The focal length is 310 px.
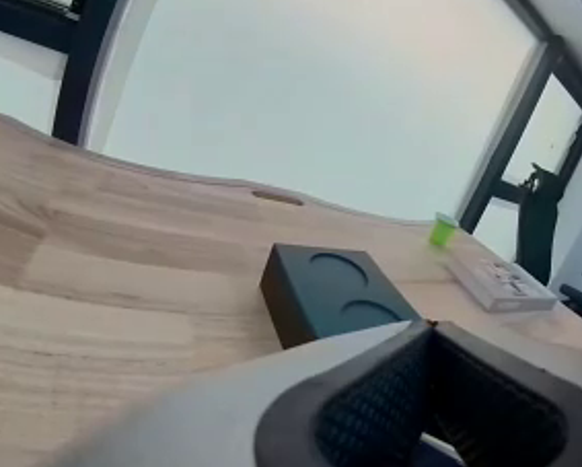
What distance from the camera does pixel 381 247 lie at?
676 mm

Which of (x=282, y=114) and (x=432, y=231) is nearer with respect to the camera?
(x=432, y=231)

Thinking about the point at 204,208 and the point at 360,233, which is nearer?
the point at 204,208

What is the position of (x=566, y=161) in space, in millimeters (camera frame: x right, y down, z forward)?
(1883, -456, 1538)

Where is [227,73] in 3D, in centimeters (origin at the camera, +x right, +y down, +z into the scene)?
(-21.6, -46.1, 89.9)

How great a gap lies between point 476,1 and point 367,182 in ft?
2.984

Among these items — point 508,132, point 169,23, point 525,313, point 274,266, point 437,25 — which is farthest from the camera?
point 508,132

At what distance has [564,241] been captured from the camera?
160.3 centimetres

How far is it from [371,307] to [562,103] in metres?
1.911

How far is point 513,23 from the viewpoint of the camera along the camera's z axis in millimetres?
952

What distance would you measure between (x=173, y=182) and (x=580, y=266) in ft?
10.006

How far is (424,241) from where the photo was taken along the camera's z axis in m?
0.789

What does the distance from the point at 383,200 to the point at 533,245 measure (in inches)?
29.46

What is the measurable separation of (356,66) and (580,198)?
6.136ft

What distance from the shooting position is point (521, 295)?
564 mm

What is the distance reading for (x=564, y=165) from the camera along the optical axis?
155.4cm

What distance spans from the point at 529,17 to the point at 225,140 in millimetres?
1403

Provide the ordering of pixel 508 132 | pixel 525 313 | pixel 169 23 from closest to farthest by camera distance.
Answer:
1. pixel 525 313
2. pixel 169 23
3. pixel 508 132

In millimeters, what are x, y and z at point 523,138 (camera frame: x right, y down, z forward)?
(1220, -494, 1286)

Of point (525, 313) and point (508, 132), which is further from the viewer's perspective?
point (508, 132)

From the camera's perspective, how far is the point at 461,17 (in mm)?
909

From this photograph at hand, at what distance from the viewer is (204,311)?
0.377m

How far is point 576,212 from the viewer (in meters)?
1.521
